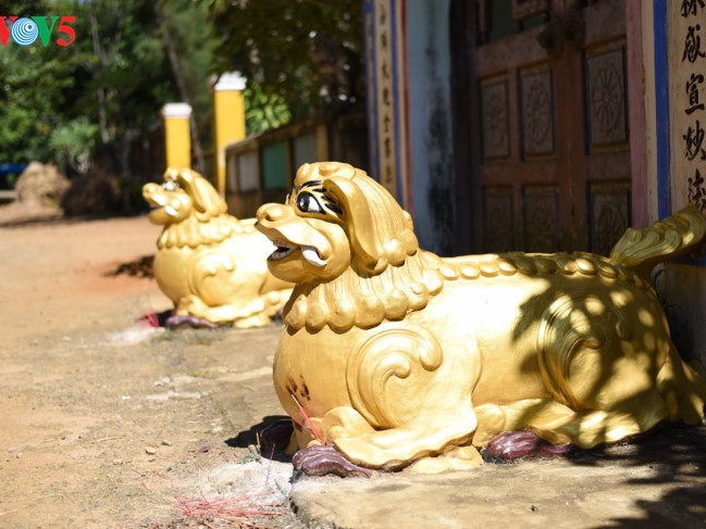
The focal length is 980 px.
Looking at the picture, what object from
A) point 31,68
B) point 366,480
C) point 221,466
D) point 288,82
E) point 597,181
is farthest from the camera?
point 31,68

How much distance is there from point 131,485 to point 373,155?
5.61 metres

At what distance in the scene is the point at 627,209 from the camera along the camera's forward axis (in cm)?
601

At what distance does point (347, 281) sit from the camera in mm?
4106

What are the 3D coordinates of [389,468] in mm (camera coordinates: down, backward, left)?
(816, -3889, -148)

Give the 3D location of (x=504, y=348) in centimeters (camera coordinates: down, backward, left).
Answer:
(35, -412, -64)

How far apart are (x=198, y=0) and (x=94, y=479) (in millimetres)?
7022

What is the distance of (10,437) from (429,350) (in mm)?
2606

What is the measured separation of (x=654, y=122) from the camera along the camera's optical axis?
501 centimetres

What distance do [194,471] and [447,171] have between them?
4538 mm

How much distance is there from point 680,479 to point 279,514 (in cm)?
153

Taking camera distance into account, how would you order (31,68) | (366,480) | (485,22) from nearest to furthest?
(366,480) < (485,22) < (31,68)

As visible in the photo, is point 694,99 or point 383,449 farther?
point 694,99

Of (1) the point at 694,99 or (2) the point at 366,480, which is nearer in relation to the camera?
(2) the point at 366,480

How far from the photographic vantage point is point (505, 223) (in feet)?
25.6

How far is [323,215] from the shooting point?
4.11 meters

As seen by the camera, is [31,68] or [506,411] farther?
[31,68]

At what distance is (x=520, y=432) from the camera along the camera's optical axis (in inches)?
163

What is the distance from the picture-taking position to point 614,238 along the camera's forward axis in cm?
617

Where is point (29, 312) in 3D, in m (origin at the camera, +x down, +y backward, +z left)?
(0.50, -10.29, 3.39)

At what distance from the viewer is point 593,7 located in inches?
247

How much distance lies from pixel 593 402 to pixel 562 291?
493 millimetres

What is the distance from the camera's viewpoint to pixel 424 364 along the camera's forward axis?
399 centimetres
